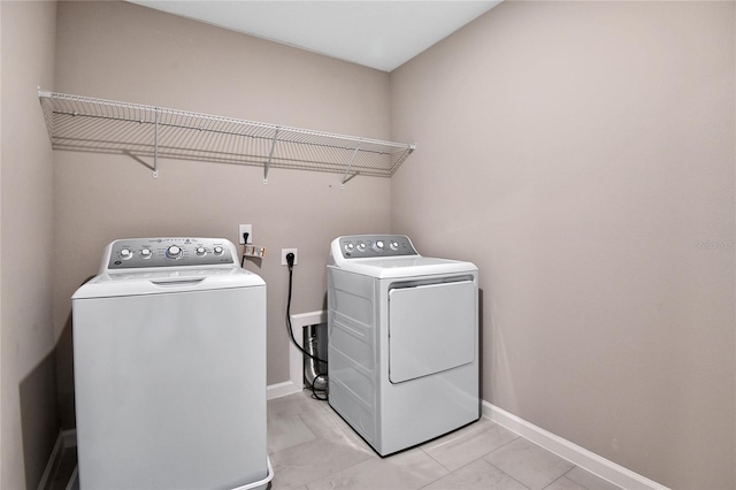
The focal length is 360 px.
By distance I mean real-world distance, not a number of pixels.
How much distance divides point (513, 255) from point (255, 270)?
152 cm

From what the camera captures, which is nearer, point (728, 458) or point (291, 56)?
point (728, 458)

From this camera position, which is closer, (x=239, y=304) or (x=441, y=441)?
(x=239, y=304)

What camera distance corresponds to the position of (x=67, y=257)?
178cm

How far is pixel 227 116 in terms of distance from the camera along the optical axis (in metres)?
2.16

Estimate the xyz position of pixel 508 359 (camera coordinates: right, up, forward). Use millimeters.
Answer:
(767, -623, 1951)

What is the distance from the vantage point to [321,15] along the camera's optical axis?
80.0 inches

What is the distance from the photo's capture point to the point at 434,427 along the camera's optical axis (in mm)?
1838

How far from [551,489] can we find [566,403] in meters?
0.38

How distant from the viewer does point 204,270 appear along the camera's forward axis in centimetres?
168

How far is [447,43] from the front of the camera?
7.47 feet

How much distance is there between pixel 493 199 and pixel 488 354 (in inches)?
35.0

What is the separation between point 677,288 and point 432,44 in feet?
6.41

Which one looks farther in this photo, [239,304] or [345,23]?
[345,23]

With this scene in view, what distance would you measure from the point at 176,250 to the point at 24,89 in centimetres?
81

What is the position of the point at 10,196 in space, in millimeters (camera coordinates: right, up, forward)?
(-1160, 159, 1164)

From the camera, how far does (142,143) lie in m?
1.95

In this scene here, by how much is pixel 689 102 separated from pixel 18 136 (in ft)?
7.76

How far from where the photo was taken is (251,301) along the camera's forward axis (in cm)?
142

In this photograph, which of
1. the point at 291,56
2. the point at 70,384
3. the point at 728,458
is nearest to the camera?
the point at 728,458

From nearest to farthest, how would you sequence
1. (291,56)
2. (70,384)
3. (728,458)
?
(728,458)
(70,384)
(291,56)

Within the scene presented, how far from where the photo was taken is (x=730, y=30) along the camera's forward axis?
1.20m

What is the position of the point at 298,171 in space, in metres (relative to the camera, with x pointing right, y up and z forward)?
(-0.47, 0.49, 2.41)
